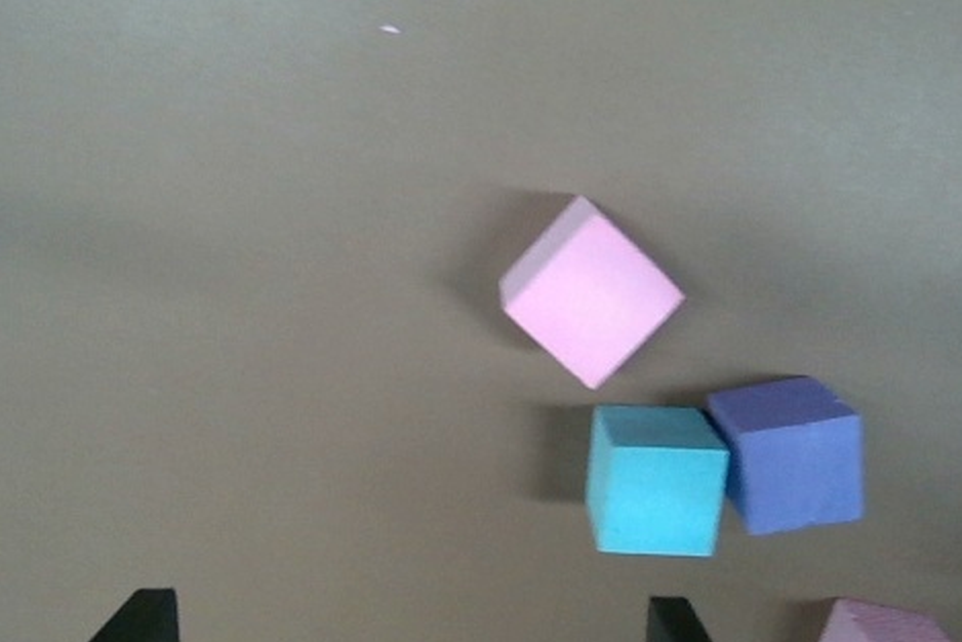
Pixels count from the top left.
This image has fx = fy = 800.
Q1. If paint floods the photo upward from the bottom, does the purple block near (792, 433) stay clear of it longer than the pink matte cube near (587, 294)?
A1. no

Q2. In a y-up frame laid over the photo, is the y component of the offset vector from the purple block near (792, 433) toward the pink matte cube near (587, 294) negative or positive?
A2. positive

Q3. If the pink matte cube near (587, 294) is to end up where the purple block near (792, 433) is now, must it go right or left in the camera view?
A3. right

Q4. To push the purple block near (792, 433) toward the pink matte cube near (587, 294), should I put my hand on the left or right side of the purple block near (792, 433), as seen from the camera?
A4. right

